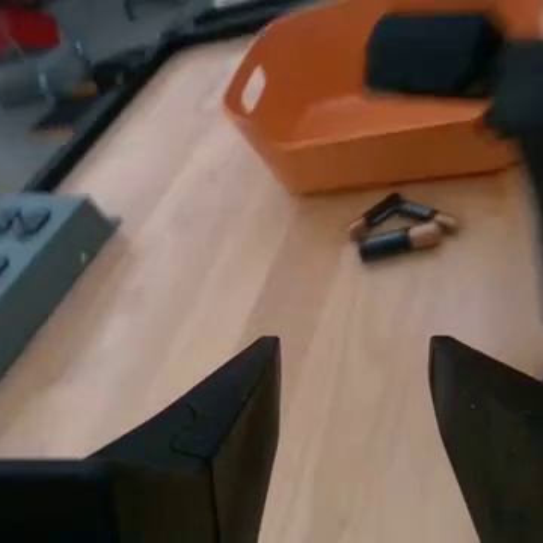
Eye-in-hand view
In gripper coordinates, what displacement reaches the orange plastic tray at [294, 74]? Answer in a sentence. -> Using the gripper's own axes, the move from the fingertips to the orange plastic tray at [294, 74] is 3.0 cm to the left, 7.4 cm up and 32.5 cm forward.
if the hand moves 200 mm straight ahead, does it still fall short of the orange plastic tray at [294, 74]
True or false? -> true
